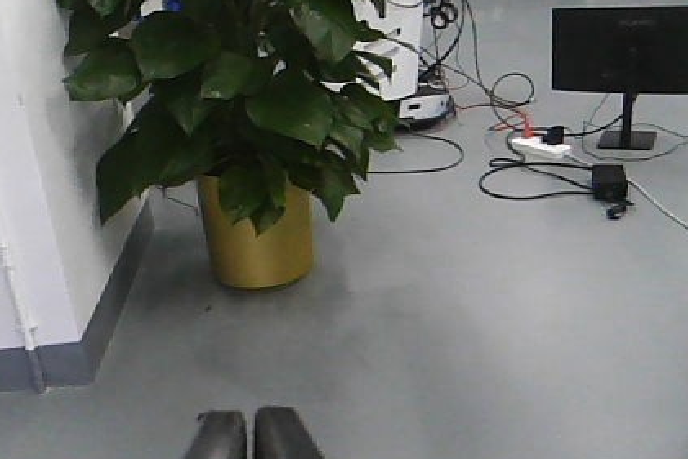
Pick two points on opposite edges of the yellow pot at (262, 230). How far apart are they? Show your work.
Actual span ≈ 29.0 cm
Edges: (207, 234), (311, 228)
Apparent span = sqrt((311 - 207)^2 + (234 - 228)^2) = 104 px
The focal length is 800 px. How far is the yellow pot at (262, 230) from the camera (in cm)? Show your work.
Distance from the camera = focal length * actual span / apparent span = 800 * 29.0 / 104 = 223.1 cm
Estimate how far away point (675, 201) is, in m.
2.500
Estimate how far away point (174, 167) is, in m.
1.933
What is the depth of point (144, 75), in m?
1.693
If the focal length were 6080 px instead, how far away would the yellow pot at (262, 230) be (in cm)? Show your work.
Distance from the camera = focal length * actual span / apparent span = 6080 * 29.0 / 104 = 1695.4 cm
